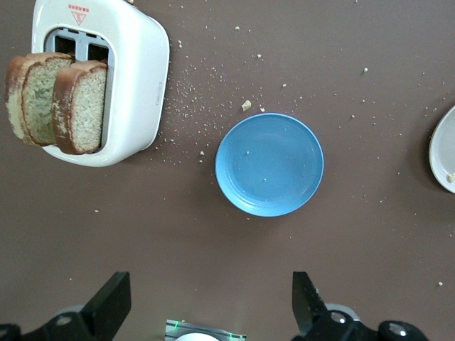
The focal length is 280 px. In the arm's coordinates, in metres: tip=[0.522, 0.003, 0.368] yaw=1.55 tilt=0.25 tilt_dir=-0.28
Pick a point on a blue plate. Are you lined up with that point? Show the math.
Blue plate: at (269, 165)
Where the gripper would land: (236, 143)
Gap right in the picture ≈ 0.061 m
Gap up in the picture ≈ -0.044 m
Picture right, in the arm's axes = (cos(yaw), sin(yaw)) = (cos(1.55), sin(1.55)) = (0.021, 1.000)
Picture up, in the arm's axes = (-sin(yaw), cos(yaw)) = (-1.000, 0.021)
Move = gap right · picture right + gap up · picture up = 0.061 · (0.021, 1.000) + (-0.044) · (-1.000, 0.021) = (0.045, 0.060) m
Target = tip + move = (0.522, 0.003) + (0.045, 0.060) = (0.567, 0.063) m
Length of the move = √(0.045² + 0.060²) = 0.075 m
Lined up (within 0.02 m)? 0.075 ≥ 0.02, so no
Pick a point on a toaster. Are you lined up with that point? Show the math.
Toaster: at (109, 31)
Where the gripper would land: (236, 143)
Gap right in the picture ≈ -0.143 m
Gap up in the picture ≈ 0.169 m
Picture right, in the arm's axes = (cos(yaw), sin(yaw)) = (cos(1.55), sin(1.55)) = (0.021, 1.000)
Picture up, in the arm's axes = (-sin(yaw), cos(yaw)) = (-1.000, 0.021)
Move = gap right · picture right + gap up · picture up = -0.143 · (0.021, 1.000) + 0.169 · (-1.000, 0.021) = (-0.172, -0.139) m
Target = tip + move = (0.522, 0.003) + (-0.172, -0.139) = (0.350, -0.136) m
Length of the move = √((-0.172)² + (-0.139)²) = 0.221 m
Lined up (within 0.02 m)? 0.221 ≥ 0.02, so no
